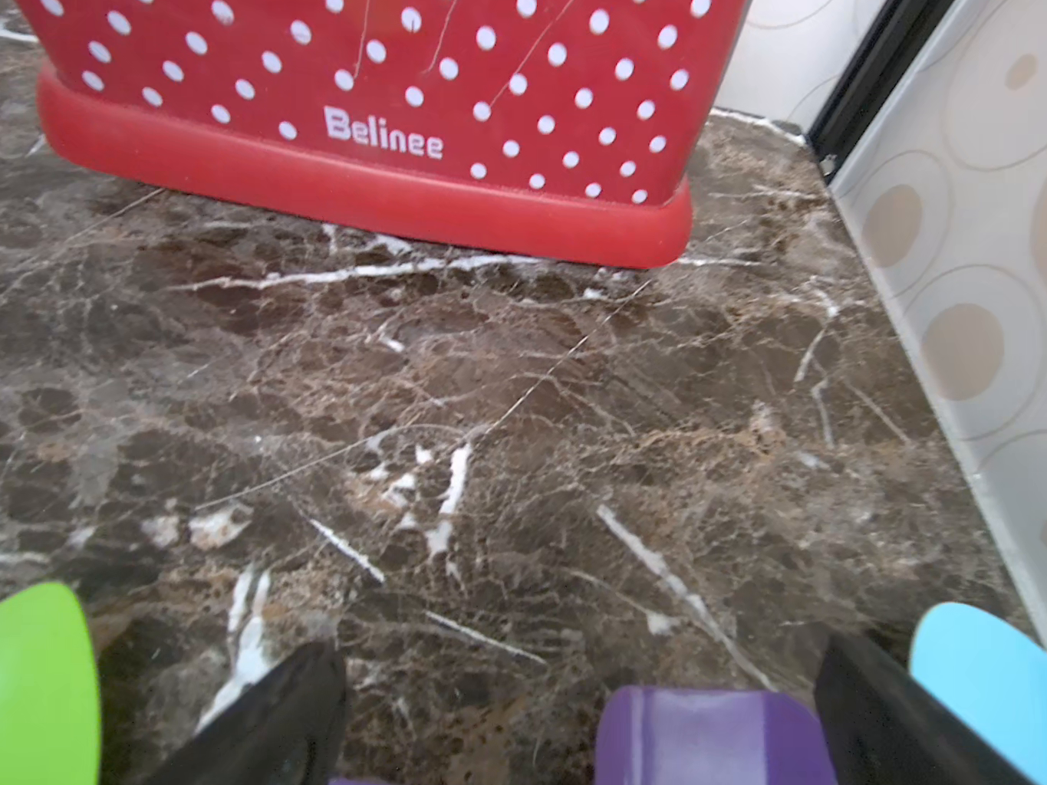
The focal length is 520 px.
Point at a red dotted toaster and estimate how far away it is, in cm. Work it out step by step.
Location: (445, 77)
Edges: (38, 90), (716, 90)
Apparent size = 716 - 38 = 678 px
Physical size ~ 25.7 cm
Distance from the camera = focal length * physical size / apparent size = 520 * 25.7 / 678 = 19.7 cm
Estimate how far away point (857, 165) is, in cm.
43.3
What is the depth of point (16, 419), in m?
0.164
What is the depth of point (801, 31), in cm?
39.3
